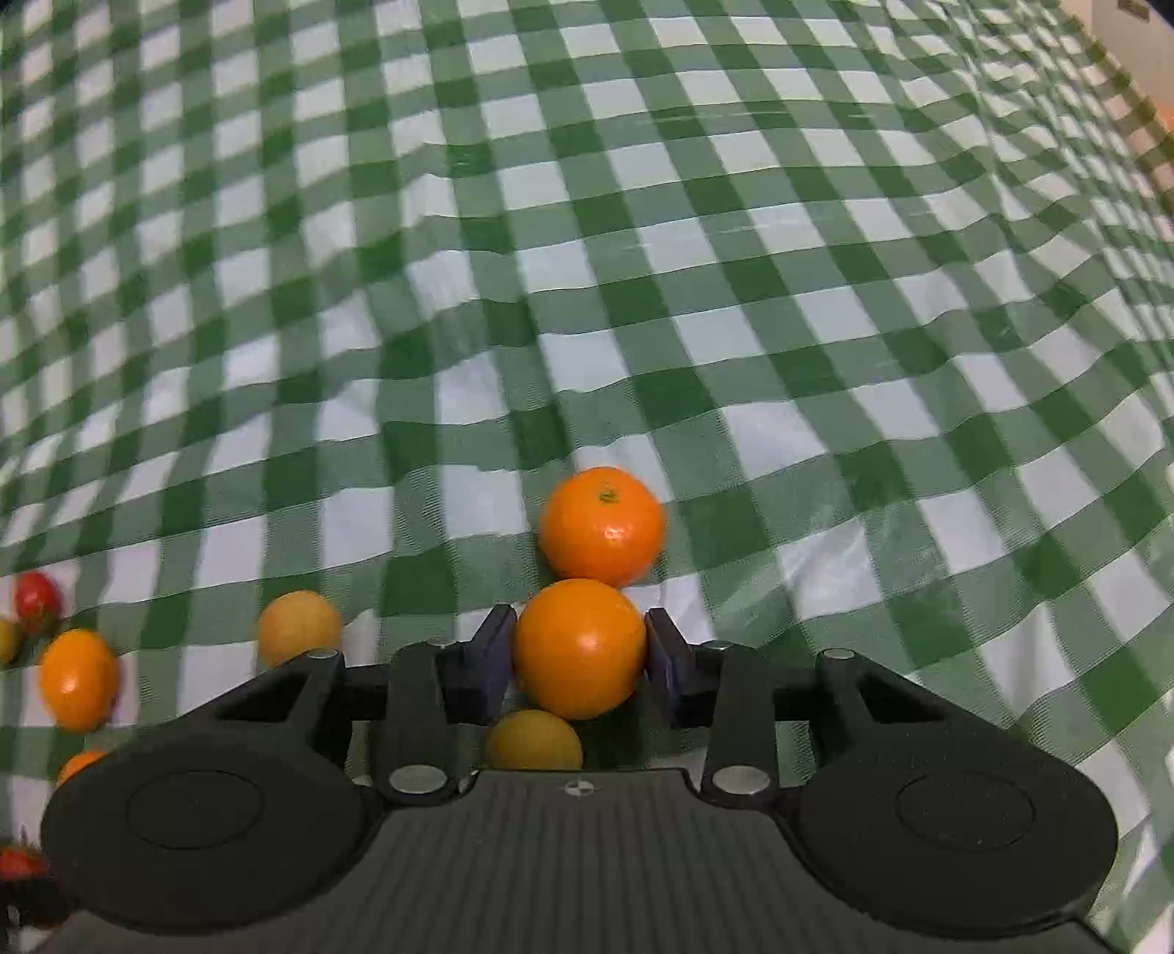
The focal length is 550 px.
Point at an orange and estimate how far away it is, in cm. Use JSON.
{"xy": [601, 525], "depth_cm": 15.8}
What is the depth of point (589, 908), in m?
0.038
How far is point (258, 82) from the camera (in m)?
0.240
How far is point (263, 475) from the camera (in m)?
0.208
